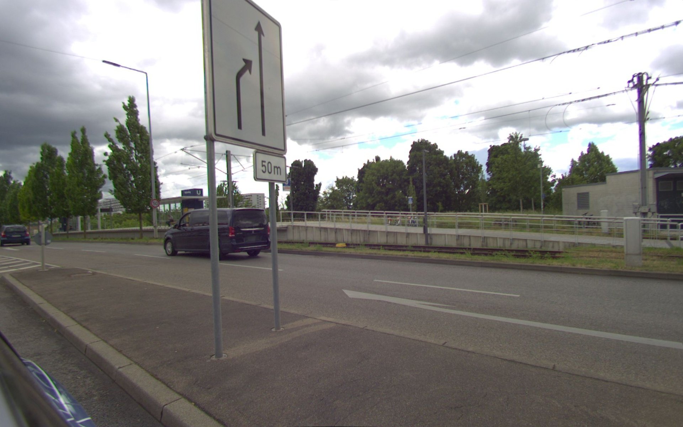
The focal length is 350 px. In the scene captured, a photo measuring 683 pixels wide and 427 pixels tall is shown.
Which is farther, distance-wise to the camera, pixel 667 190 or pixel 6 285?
pixel 667 190

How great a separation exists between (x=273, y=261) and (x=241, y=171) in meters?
21.5

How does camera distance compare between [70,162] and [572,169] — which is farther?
[572,169]

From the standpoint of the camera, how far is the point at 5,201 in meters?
56.6

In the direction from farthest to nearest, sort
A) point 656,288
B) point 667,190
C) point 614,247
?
1. point 667,190
2. point 614,247
3. point 656,288

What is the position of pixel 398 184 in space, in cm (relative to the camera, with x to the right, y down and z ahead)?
(778, -334, 4412)

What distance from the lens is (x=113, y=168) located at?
25.0m

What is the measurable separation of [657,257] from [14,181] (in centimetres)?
7906

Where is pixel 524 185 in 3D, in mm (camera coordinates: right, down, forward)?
(15977, -2238, 30107)

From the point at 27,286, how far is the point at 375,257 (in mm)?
9012

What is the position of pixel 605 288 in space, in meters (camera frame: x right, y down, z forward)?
(5.13, 1.41, 6.77)

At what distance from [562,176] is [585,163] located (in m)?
8.46

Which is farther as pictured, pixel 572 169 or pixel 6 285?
pixel 572 169

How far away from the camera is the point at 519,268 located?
9.28 m

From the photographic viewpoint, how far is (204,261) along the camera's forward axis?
12.9m

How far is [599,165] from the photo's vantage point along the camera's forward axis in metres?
40.1

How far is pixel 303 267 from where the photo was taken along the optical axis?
34.9ft

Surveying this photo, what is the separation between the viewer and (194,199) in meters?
34.1

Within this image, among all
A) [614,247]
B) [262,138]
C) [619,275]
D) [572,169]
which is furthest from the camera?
[572,169]

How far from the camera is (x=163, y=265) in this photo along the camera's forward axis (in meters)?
11.9

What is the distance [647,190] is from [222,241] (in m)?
21.7

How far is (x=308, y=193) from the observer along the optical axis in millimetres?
57660

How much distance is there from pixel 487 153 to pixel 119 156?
39413 mm
